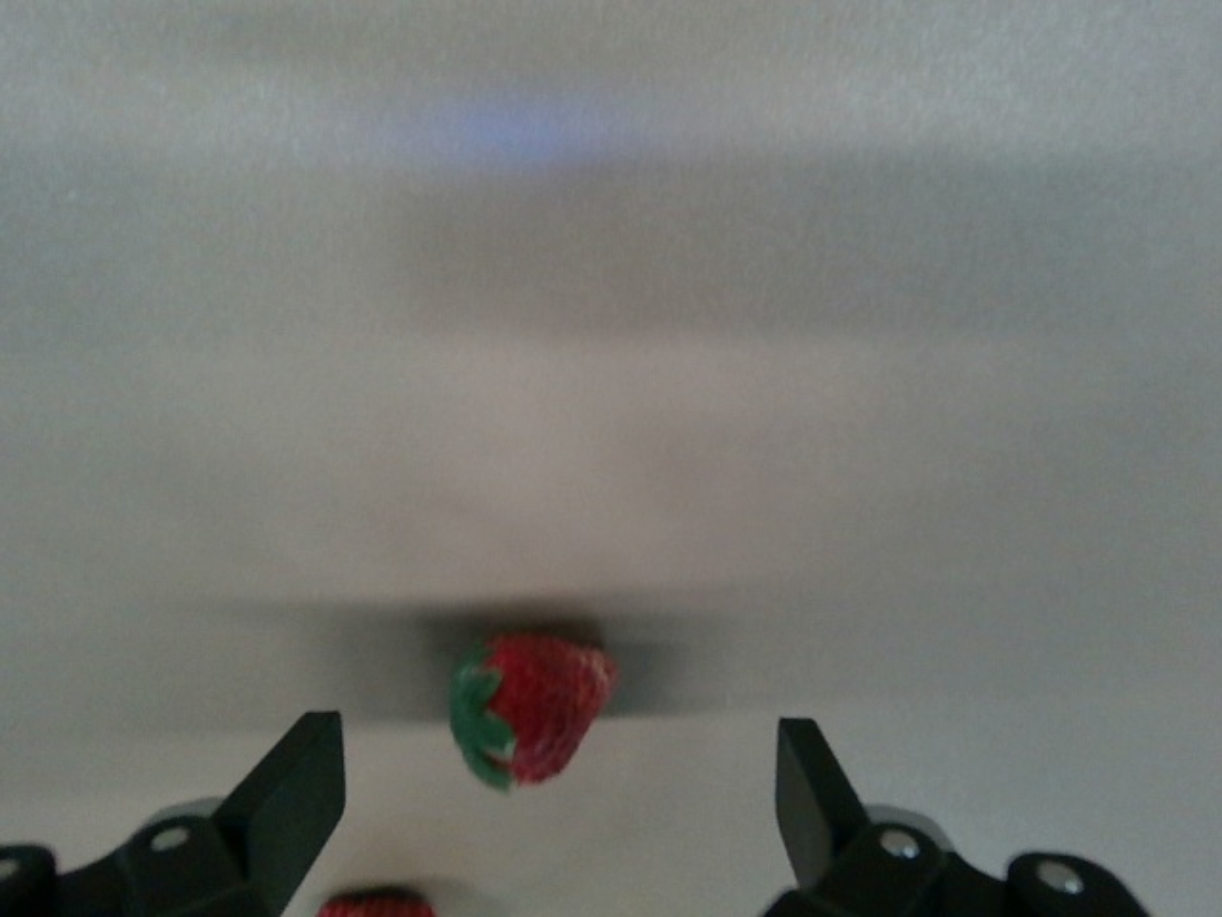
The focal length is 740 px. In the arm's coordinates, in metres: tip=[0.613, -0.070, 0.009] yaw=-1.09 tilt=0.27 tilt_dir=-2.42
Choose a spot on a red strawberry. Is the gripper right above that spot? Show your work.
Red strawberry: pixel (527, 696)
Going straight down, the gripper lands at: (567, 730)
Gap right in the picture: about -0.007 m
Gap up in the picture: about 0.016 m
Picture right, in the arm's axes = (cos(yaw), sin(yaw)) = (cos(-1.09), sin(-1.09)) = (0.462, -0.887)
Picture up, in the arm's axes = (-sin(yaw), cos(yaw)) = (0.887, 0.462)
Move = gap right * picture right + gap up * picture up = -0.007 * (0.462, -0.887) + 0.016 * (0.887, 0.462) = (0.011, 0.014) m
New position = tip + move = (0.613, -0.070) + (0.011, 0.014) = (0.624, -0.056) m
Length of the move = sqrt(0.011^2 + 0.014^2) = 0.018 m
Lined up (within 0.02 m)? 0.018 < 0.02, so yes
